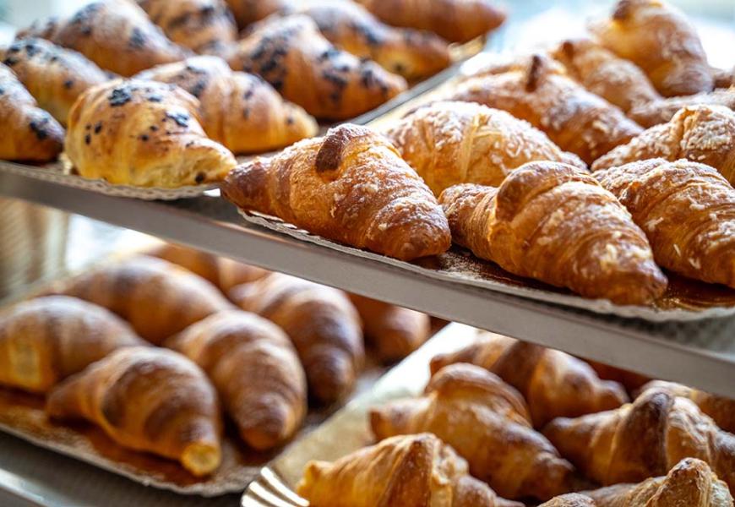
I'd like to know the width of the croissant at pixel column 346, row 193. [m] Leave out the unit. 0.067
